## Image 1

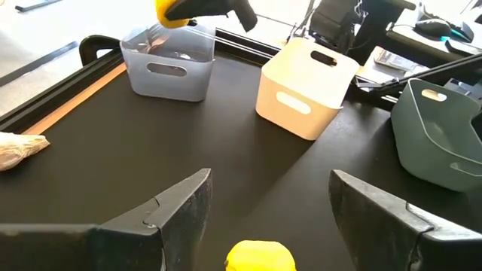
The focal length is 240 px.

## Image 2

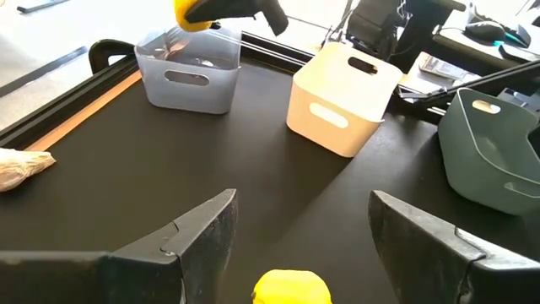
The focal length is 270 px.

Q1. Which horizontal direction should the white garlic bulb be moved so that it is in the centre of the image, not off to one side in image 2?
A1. right

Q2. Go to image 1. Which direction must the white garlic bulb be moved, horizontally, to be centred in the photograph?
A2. right

